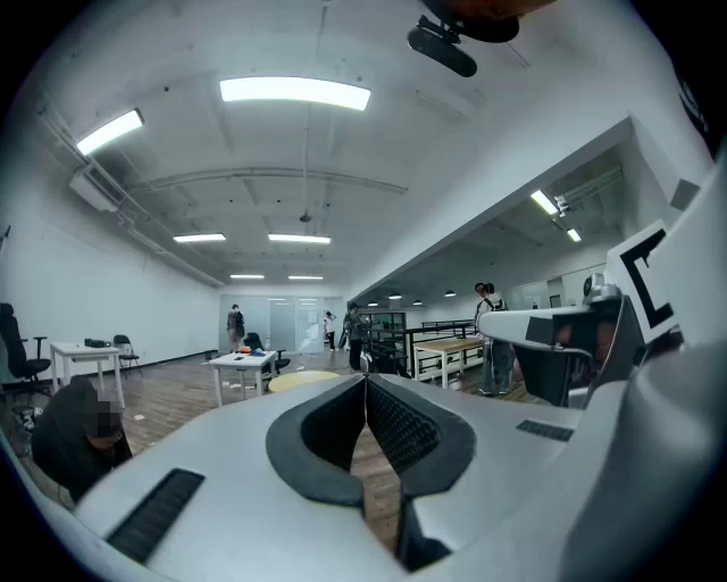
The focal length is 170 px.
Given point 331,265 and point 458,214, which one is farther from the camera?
point 331,265

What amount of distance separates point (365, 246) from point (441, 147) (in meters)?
3.48

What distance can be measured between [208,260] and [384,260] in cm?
574.5

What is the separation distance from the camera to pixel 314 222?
4.12 meters

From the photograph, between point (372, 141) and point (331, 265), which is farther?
point (331, 265)

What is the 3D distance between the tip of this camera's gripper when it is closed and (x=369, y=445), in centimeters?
199.1

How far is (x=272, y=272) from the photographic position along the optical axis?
243.75 inches

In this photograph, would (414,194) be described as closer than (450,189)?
No

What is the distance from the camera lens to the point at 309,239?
3.28 meters

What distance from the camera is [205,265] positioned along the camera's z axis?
14.442ft

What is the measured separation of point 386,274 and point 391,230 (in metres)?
0.95

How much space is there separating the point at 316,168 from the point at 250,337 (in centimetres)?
328.4

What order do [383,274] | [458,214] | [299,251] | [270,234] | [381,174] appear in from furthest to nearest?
[299,251], [383,274], [270,234], [381,174], [458,214]

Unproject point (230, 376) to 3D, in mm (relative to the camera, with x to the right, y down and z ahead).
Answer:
(-2995, 1911, 3018)

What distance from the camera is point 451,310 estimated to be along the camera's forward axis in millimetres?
7434

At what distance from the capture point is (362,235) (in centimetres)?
494.4

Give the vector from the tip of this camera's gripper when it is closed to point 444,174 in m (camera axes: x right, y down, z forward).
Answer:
(1.054, -1.601, 1.782)

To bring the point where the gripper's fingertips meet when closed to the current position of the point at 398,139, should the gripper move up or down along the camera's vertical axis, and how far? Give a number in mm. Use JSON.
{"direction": "up", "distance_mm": 2132}

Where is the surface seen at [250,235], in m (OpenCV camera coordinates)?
(-3.351, -1.635, 4.387)

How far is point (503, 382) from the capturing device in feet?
6.55

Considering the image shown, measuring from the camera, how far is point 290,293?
6.28 meters

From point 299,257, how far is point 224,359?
520.5cm

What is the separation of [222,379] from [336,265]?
17.251ft

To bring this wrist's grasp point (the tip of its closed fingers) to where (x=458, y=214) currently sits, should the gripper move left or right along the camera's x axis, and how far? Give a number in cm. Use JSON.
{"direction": "right", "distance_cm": 108.1}

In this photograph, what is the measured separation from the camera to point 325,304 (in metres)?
6.56

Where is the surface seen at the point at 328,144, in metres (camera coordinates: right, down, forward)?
(-0.485, -2.002, 1.901)

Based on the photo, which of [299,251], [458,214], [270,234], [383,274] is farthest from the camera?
[299,251]
